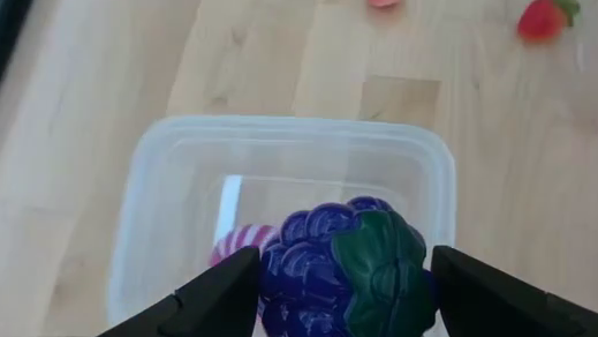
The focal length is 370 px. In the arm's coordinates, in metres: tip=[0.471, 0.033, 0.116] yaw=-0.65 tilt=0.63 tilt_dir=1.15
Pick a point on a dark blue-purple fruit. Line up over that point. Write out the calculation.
Dark blue-purple fruit: pixel (342, 291)
Going straight down, the gripper lands at: (350, 265)
Offset right in the image: about 0.000 m
Offset up in the image: about -0.008 m
Image right, in the arm's axes = (cos(yaw), sin(yaw)) = (cos(-0.65), sin(-0.65)) = (0.796, -0.605)
Image up, in the arm's axes = (-sin(yaw), cos(yaw)) = (0.605, 0.796)
Move = offset right * image right + offset up * image up = 0.000 * (0.796, -0.605) + (-0.008) * (0.605, 0.796) = (-0.005, -0.006) m
Goal = tip + move = (0.471, 0.033) + (-0.005, -0.006) = (0.466, 0.027) m
Length of the move = sqrt((-0.005)^2 + (-0.006)^2) = 0.008 m
Lined up to begin with (within 0.02 m)? 0.008 < 0.02, so yes
